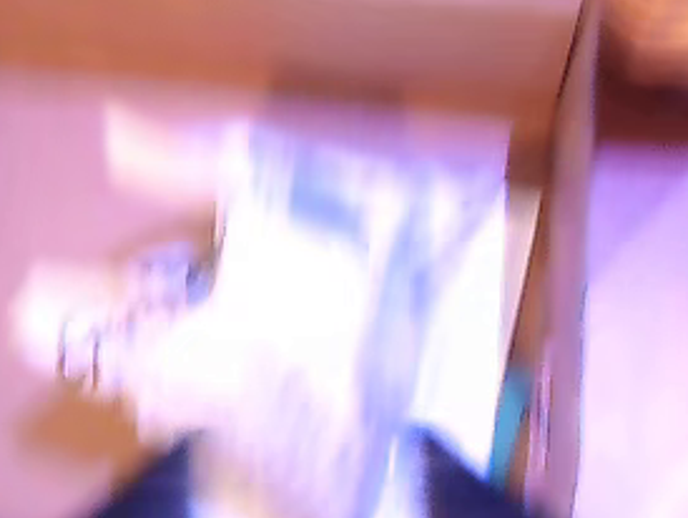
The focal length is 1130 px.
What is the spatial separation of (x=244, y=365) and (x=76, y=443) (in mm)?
51

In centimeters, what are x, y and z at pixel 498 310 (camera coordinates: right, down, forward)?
(4.3, 1.4, 32.1)

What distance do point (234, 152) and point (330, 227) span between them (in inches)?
1.51

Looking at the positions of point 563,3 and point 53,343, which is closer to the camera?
point 563,3

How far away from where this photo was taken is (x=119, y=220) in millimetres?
333

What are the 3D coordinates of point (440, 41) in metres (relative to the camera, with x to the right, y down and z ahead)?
(0.026, -0.059, 0.310)

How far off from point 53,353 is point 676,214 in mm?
182

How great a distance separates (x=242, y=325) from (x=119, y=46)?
9.3 cm

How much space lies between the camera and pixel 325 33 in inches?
12.34

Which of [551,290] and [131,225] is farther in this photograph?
[131,225]

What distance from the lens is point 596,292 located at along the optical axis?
324mm

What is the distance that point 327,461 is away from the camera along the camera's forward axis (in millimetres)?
306

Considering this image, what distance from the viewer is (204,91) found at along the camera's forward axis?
34.8cm

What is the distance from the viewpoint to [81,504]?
0.30 meters

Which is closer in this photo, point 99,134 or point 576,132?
point 576,132

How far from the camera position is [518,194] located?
0.33 m

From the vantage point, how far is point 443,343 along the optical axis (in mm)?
318

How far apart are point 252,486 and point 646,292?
0.12 meters

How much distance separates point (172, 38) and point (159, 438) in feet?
0.38

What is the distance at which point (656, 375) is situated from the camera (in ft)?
1.04

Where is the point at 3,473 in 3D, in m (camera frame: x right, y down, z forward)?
(-0.093, 0.059, 0.308)
